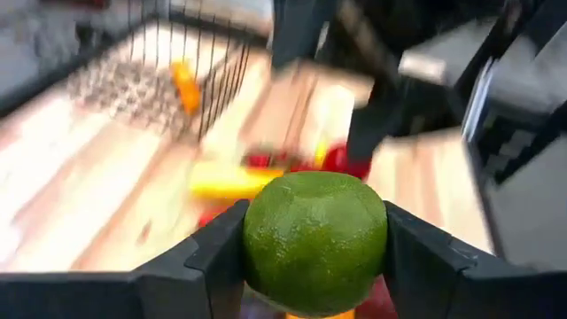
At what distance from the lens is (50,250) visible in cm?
30.6

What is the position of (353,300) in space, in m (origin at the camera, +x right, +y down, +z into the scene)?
(0.019, 0.040, 0.082)

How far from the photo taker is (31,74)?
466mm

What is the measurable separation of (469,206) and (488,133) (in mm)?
303

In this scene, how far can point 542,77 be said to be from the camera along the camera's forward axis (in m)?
2.663

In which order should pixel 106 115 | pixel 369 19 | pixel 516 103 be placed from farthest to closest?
pixel 516 103
pixel 106 115
pixel 369 19

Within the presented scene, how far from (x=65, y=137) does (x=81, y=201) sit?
0.400ft

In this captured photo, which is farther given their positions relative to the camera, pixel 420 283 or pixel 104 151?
pixel 104 151

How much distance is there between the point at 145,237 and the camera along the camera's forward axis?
13.06 inches

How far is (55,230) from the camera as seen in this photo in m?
0.320

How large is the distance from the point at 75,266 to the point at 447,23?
15.65 inches

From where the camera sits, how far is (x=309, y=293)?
7.8 centimetres

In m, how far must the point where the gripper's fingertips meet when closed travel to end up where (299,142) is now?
0.375

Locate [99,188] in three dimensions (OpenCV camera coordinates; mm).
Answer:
(-239, 34, 365)

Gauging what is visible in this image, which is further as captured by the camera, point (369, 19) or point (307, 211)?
point (369, 19)

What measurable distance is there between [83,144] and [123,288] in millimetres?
457

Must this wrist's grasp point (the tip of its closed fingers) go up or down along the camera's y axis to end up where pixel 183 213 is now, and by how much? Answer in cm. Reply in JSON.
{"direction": "down", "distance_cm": 4.5}

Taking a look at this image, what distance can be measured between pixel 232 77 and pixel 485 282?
566 mm

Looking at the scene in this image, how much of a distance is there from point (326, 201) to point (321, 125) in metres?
0.446

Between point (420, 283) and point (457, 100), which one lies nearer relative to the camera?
point (420, 283)

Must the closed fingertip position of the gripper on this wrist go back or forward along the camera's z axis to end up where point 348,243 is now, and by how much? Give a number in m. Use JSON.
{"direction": "back", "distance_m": 0.032}

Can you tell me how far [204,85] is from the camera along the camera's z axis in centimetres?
53.7

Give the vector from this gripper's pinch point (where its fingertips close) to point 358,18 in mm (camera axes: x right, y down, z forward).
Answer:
(35, -109, 70)

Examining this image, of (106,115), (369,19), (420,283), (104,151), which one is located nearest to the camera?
(420,283)

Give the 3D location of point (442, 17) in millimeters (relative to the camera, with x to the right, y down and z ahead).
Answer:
(97, -90, 177)

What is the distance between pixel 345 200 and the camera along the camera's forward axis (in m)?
0.084

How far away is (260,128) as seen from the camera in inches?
19.18
